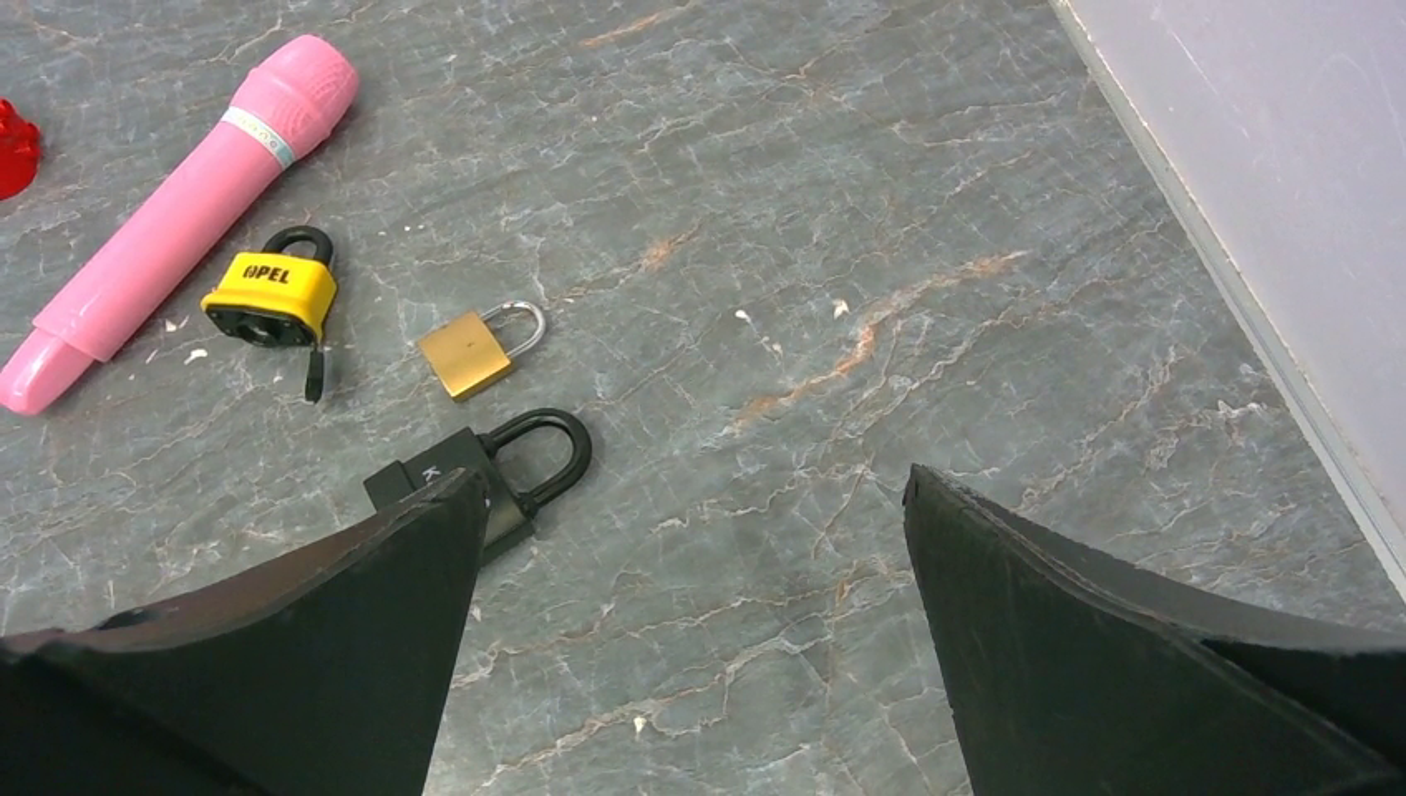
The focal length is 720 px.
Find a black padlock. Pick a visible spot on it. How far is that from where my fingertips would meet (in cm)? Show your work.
Where the fingertips would meet: at (693, 483), depth ≈ 14.9 cm
Black padlock: at (466, 446), depth ≈ 29.8 cm
Forward = object depth - fingertip depth = 29.8 - 14.9 = 14.9 cm
Right of the fingertips ≈ -9.6 cm
Down from the fingertips ≈ 0.2 cm
Total distance = sqrt(forward^2 + right^2 + down^2) = sqrt(14.9^2 + (-9.6)^2 + 0.2^2) = 17.7 cm
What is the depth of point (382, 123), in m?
0.413
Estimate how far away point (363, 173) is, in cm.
39.7
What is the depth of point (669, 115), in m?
0.408
